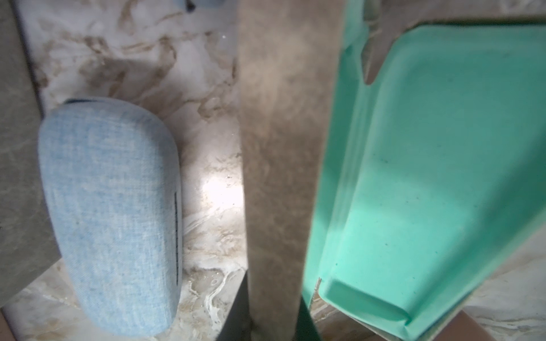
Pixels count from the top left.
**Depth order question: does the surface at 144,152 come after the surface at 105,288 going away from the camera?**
no

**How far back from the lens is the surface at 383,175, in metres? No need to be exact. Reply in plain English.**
Maybe 0.11m.

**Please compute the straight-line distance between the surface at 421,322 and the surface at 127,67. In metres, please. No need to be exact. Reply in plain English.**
roughly 0.24m

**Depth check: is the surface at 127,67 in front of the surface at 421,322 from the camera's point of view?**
yes

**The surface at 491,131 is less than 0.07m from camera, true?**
no

